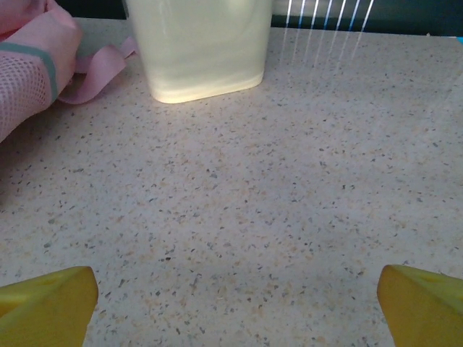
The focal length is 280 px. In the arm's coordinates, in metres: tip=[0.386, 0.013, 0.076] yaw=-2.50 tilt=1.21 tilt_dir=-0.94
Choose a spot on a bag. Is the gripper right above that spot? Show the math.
Bag: at (29, 65)
Going straight down, the gripper lands at: (232, 334)
Gap right in the picture ≈ -0.143 m
Gap up in the picture ≈ 0.149 m
Picture right, in the arm's axes = (cos(yaw), sin(yaw)) = (cos(-2.50), sin(-2.50)) = (-0.801, -0.598)
Picture up, in the arm's axes = (-sin(yaw), cos(yaw)) = (0.598, -0.801)
Move = gap right × picture right + gap up × picture up = -0.143 × (-0.801, -0.598) + 0.149 × (0.598, -0.801) = (0.204, -0.034) m
Goal = tip + move = (0.386, 0.013) + (0.204, -0.034) = (0.590, -0.021) m
Distance to move = √(0.204² + (-0.034)²) = 0.207 m
Lined up (within 0.02 m)? 0.207 ≥ 0.02, so no
